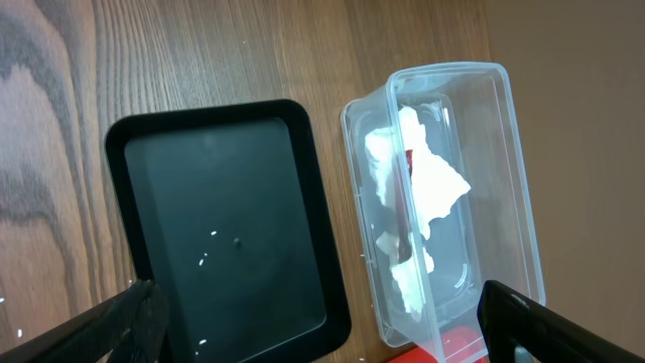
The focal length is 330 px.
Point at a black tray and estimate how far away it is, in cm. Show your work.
Position in the image: (214, 166)
Edges: (132, 257), (327, 216)
Apparent span = √((327 - 132)² + (257 - 216)²) = 199 px
Real span ≈ 19.8 cm
Distance from the camera = focal length · real span / apparent span = 330 · 19.8 / 199 = 32.8 cm
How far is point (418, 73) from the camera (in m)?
0.341
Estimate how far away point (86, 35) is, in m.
0.297
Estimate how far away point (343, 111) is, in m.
0.412
